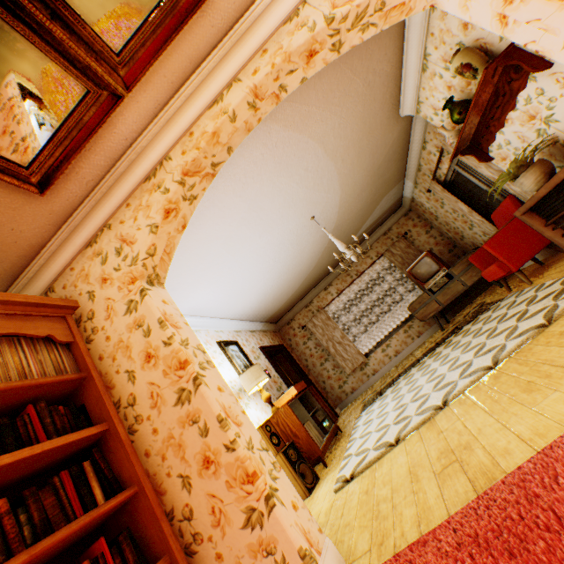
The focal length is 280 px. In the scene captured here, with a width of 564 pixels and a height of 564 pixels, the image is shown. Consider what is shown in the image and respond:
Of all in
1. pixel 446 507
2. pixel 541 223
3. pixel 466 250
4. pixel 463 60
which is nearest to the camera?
pixel 446 507

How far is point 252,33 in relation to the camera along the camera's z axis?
217cm

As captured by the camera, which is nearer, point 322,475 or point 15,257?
point 15,257

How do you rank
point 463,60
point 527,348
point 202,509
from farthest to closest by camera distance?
point 463,60 → point 527,348 → point 202,509

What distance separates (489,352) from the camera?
2.82m

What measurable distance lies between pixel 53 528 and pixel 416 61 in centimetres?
540

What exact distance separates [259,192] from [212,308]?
2629mm

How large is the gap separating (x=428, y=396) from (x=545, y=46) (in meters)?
3.03

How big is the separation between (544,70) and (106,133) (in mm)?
3807

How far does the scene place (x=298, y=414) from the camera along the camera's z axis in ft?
15.7

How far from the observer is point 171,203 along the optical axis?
227cm

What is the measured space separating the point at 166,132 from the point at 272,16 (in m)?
1.19

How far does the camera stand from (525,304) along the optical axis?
11.0 ft

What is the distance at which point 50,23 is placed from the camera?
1.54 metres

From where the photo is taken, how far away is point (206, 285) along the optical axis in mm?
4719

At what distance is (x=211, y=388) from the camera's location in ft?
6.30

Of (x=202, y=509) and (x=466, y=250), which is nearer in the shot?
(x=202, y=509)

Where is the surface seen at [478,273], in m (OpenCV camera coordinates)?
(4.26, -0.18, 6.11)

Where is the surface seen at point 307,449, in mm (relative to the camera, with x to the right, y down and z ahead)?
(363, 2343, 3936)

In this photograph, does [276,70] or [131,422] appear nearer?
[131,422]

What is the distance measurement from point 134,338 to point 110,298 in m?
0.43

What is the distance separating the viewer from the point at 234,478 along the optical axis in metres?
1.70

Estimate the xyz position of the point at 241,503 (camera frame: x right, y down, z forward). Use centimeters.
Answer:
(-24, 130, 166)
